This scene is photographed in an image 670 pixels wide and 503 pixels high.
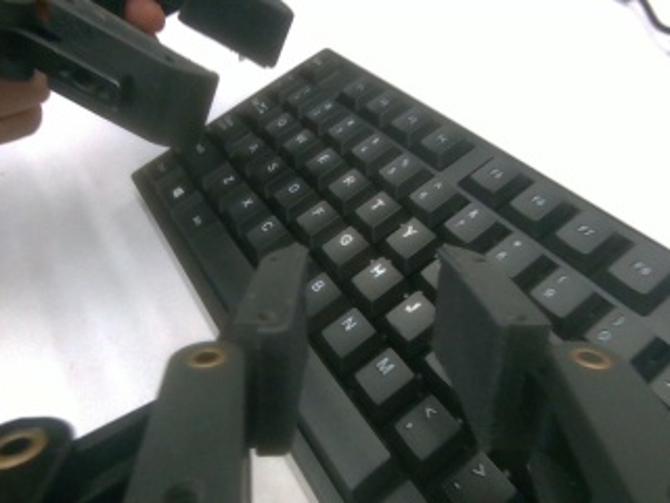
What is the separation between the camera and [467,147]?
7.23 inches

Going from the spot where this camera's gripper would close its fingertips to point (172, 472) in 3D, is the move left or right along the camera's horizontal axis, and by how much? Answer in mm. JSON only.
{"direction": "left", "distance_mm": 25}

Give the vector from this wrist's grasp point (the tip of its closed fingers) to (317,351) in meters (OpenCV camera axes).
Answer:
(-0.014, 0.027, 0.039)

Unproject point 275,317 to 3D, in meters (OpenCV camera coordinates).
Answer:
(-0.010, 0.011, 0.074)

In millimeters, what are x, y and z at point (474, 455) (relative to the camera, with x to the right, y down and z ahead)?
(36, 53, 118)

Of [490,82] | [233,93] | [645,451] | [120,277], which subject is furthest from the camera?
[233,93]

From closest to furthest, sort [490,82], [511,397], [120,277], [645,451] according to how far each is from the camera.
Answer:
[645,451] < [511,397] < [120,277] < [490,82]

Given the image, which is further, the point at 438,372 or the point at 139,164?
the point at 139,164

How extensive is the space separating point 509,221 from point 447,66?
0.423 ft

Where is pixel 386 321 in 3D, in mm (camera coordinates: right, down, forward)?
(16, 23, 147)

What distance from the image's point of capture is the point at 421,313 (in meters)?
0.144

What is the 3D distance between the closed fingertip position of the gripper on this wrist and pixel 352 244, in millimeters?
55

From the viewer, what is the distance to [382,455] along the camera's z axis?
12.4 centimetres

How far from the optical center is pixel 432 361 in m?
0.135

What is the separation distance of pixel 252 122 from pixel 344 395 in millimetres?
149

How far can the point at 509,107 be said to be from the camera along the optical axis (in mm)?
221

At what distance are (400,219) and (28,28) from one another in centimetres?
12.5

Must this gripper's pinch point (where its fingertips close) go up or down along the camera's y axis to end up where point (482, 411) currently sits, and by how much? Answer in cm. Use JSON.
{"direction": "down", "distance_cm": 2.1}

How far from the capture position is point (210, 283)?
178 millimetres

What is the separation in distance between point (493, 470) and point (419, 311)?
49 mm

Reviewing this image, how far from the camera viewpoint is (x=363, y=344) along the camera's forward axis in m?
0.143

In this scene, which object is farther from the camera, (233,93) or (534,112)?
(233,93)

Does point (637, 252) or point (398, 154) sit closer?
point (637, 252)

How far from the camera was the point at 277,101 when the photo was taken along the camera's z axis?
0.234m

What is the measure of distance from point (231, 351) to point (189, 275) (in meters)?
0.123

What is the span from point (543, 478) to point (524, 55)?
0.761 feet

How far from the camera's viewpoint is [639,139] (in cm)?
19.2
